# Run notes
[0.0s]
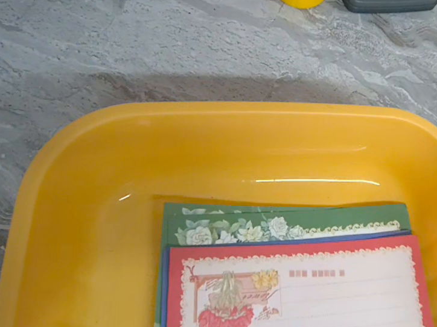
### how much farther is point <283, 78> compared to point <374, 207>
1.8 inches.

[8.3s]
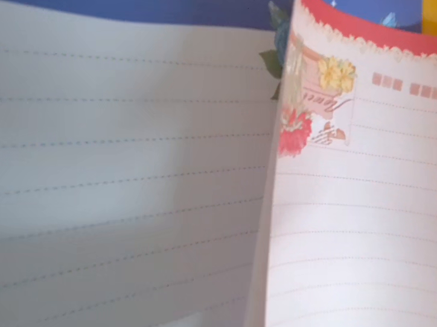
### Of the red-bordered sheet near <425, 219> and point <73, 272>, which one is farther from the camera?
The red-bordered sheet near <425, 219>.

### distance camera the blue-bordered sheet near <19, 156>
4.0 inches.

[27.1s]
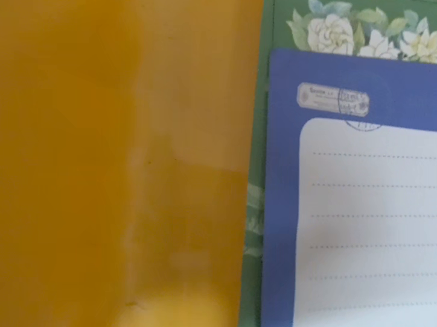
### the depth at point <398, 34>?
4.8 inches.

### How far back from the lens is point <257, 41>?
5.0 inches.

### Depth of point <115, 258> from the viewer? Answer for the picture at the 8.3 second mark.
4.4 inches.

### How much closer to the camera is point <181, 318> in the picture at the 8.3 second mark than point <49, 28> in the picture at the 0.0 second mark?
8.6 inches.

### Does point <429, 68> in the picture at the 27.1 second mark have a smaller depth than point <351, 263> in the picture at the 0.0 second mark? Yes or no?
Yes.

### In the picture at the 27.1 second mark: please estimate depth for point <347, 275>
5.0 inches.

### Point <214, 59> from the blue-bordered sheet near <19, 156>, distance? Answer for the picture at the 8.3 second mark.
1.9 inches.

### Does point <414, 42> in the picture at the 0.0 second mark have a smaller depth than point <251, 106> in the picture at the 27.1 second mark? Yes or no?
No.

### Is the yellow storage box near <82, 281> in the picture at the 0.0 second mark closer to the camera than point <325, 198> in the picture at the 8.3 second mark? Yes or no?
No.

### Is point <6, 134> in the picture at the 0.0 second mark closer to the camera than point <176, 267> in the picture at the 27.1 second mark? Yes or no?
No.

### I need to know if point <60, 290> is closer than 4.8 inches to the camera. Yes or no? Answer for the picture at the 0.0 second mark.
No.

